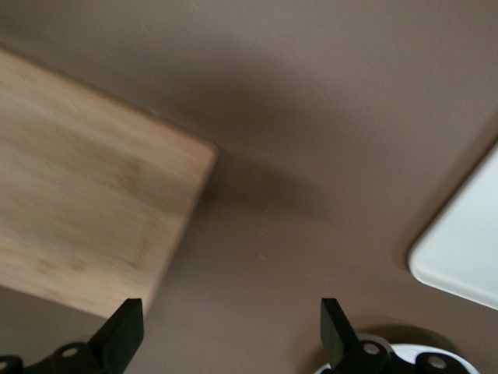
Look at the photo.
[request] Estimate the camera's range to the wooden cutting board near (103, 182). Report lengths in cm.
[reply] 26.2 centimetres
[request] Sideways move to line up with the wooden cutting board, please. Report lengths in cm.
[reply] 11.9 centimetres to the left
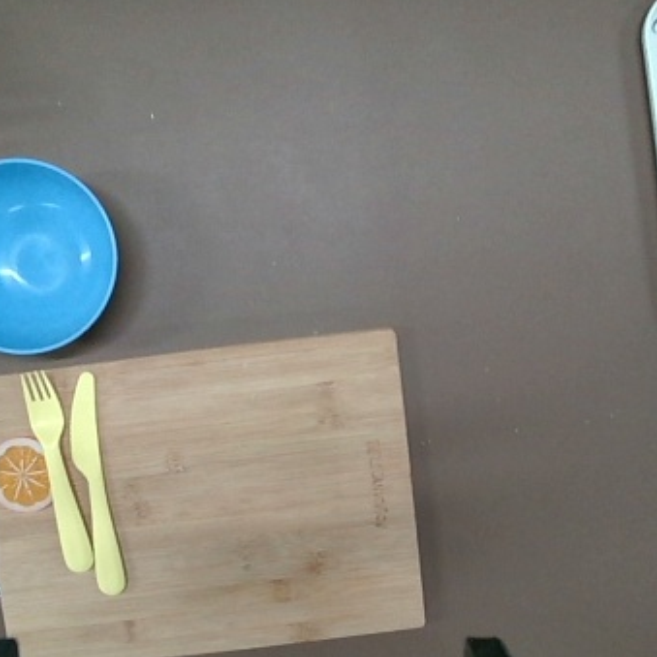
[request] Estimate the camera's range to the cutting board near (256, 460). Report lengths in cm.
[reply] 57.3 centimetres
